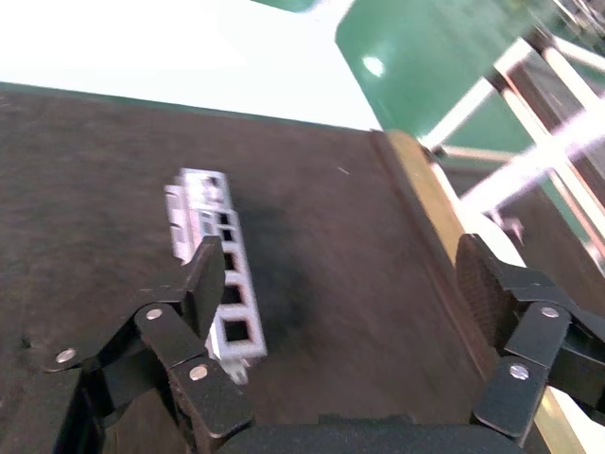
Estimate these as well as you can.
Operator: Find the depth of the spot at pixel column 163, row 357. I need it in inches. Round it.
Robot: 4 in or so.
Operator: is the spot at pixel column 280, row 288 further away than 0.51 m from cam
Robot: Nope.
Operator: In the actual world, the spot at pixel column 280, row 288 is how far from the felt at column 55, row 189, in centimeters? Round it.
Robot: Approximately 16 cm.
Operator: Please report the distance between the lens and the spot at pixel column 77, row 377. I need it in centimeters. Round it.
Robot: That's 9 cm.
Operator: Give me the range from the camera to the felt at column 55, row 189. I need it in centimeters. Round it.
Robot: Depth: 26 cm.
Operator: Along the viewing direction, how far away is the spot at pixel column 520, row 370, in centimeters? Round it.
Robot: I'd estimate 8 cm.
